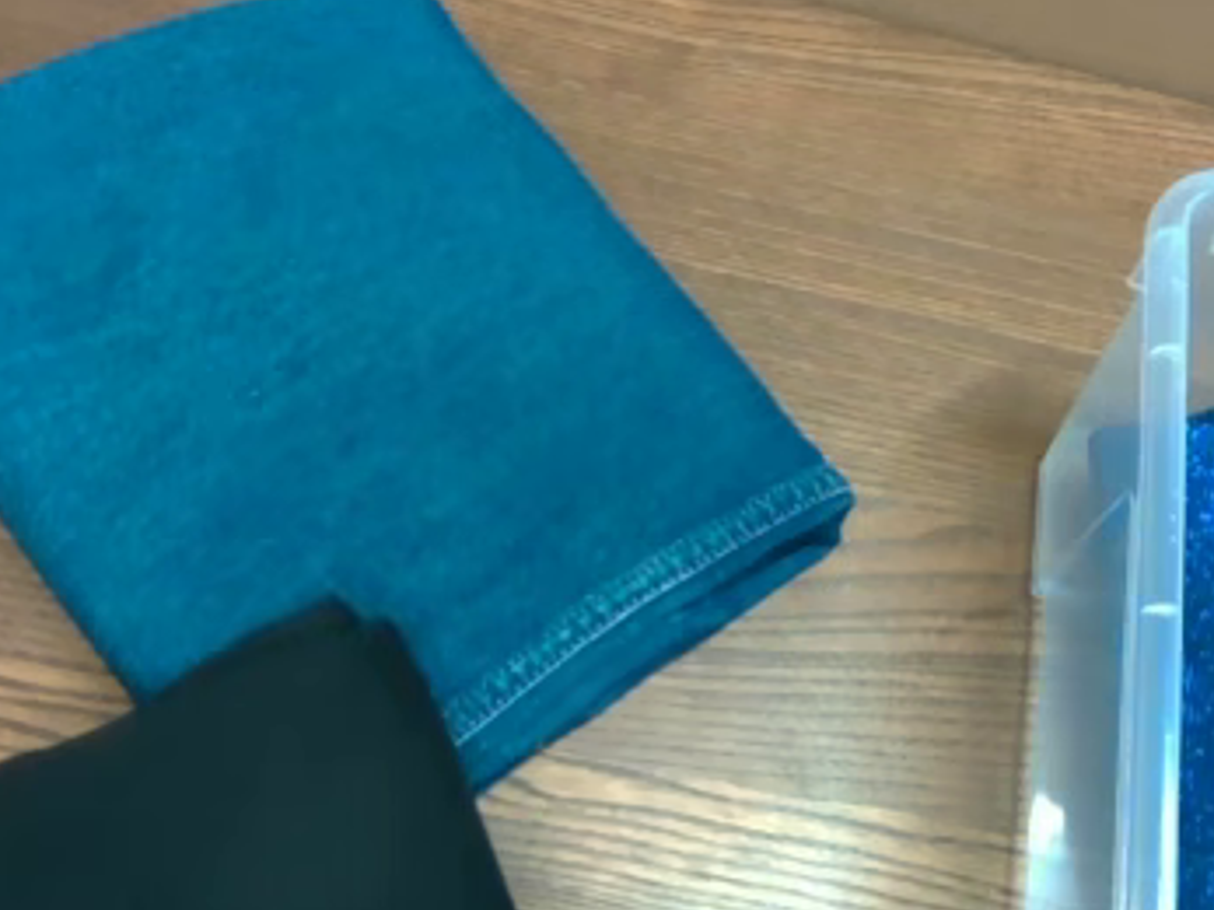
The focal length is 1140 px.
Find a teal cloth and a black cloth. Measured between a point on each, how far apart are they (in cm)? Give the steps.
Teal cloth: at (278, 330), depth ~ 36.6 cm
Black cloth: at (246, 894), depth ~ 28.4 cm
Difference in the image plane ~ 16.4 cm
Depth difference = 36.6 - 28.4 = 8.2 cm
Distance = sqrt(difference in the image plane**2 + depth difference**2) = sqrt(16.4**2 + 8.2**2) = 18.3 cm
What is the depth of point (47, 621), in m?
0.371
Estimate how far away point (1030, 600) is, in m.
0.440
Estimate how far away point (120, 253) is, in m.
0.365
